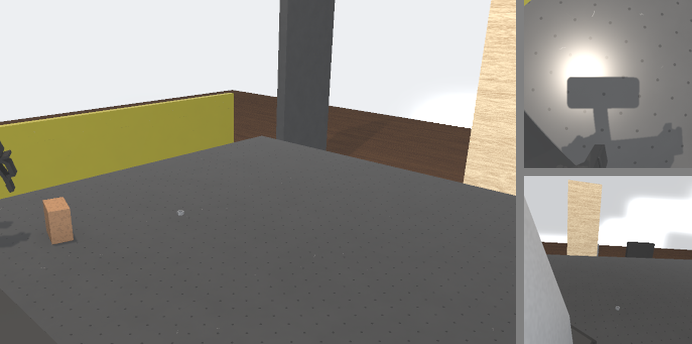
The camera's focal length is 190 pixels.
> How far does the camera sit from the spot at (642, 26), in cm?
20.7 centimetres
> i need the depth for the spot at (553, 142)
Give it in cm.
20.1 centimetres
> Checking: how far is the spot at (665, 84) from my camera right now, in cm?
20.9 centimetres
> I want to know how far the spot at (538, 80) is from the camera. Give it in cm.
20.0 centimetres
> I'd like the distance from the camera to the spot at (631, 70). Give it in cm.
20.7 centimetres
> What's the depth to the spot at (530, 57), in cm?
19.9 centimetres
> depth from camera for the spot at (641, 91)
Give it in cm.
20.8 centimetres
